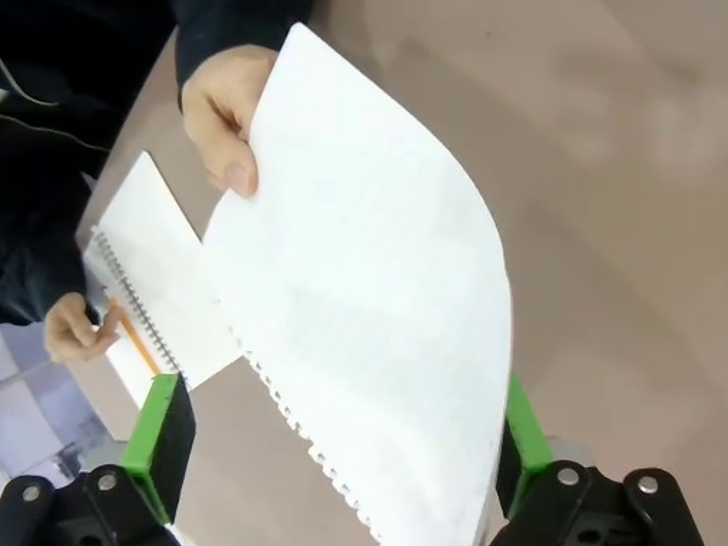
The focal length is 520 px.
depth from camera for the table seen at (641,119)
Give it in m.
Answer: 0.246
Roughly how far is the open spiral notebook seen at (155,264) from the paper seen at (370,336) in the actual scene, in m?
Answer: 0.389
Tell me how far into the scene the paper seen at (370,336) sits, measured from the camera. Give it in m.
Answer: 0.168
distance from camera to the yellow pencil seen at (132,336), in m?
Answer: 0.561
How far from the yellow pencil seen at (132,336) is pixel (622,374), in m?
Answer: 0.504
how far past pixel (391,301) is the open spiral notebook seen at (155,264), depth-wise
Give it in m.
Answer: 0.333
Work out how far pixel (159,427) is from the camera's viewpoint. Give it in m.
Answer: 0.112
